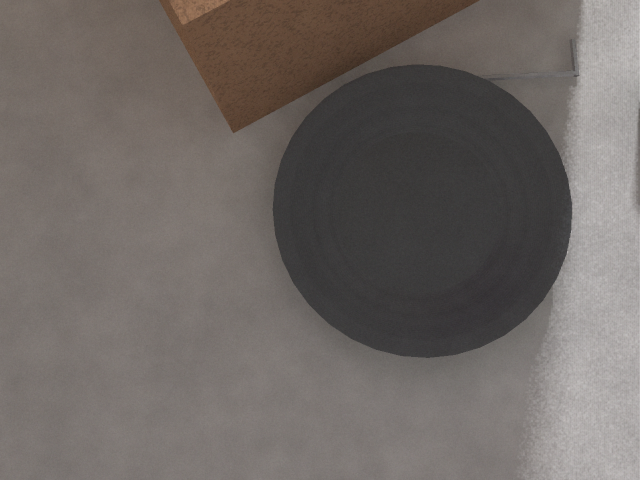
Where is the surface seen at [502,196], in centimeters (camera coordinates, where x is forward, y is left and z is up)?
(47.8, -12.7, 3.0)

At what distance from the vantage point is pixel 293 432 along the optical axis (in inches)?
18.18

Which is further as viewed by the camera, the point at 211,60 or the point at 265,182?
the point at 265,182

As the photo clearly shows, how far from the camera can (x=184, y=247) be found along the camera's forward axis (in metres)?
0.482

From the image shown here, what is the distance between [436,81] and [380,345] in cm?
18.6

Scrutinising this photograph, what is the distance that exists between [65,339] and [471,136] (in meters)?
0.315

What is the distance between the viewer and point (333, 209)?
0.479 m

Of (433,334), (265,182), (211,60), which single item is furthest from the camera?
(265,182)

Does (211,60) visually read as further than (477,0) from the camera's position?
No

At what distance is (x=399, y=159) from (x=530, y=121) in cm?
9.2

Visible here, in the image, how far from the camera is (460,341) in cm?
44.9

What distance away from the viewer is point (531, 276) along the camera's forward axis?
0.458m

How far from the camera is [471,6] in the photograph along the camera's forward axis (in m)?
0.505

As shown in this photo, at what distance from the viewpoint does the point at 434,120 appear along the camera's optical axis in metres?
0.484

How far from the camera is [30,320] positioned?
0.476 m

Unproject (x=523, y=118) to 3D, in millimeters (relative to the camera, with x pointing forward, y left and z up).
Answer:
(470, -139, 83)

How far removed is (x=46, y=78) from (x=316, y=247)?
0.235 metres

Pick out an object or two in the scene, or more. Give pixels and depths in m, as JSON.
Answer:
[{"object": "plate", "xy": [422, 211], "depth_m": 0.479}]
